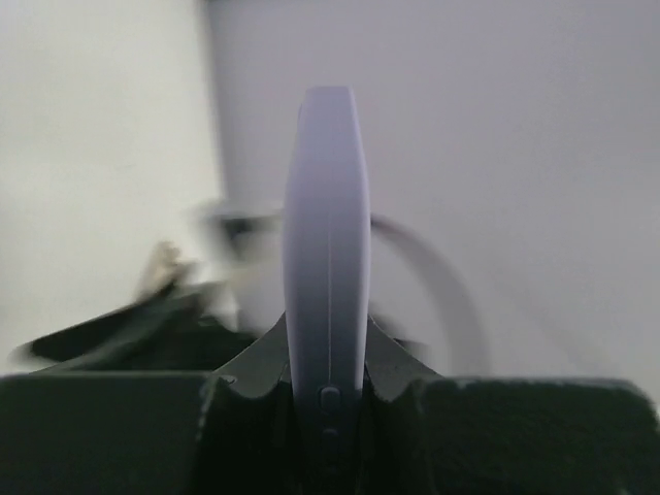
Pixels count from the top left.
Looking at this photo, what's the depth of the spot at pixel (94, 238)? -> 0.419 m
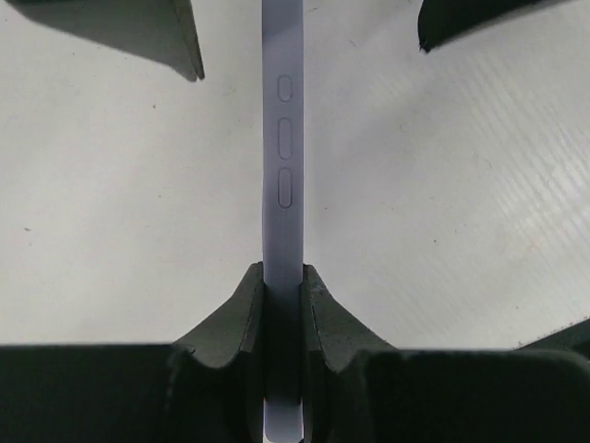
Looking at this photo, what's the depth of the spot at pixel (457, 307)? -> 0.238 m
